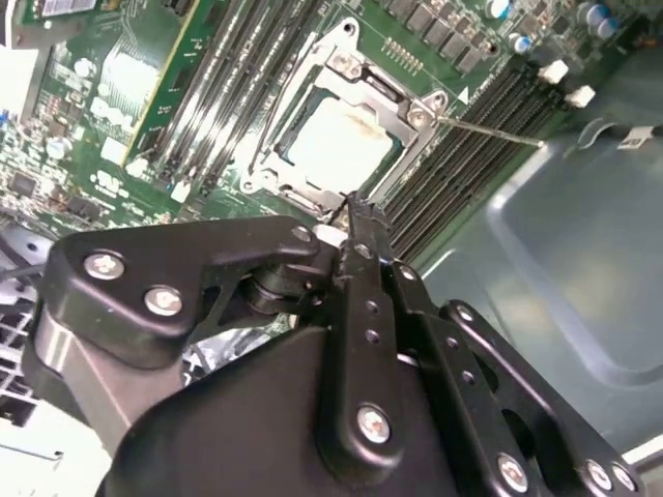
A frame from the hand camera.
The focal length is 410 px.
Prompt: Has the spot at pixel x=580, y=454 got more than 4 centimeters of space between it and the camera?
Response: yes

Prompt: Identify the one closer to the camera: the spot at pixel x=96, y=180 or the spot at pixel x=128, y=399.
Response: the spot at pixel x=128, y=399

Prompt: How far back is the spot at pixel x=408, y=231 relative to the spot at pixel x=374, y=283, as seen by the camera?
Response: about 13.7 centimeters

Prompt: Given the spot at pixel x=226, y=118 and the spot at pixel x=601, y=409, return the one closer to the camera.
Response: the spot at pixel x=601, y=409

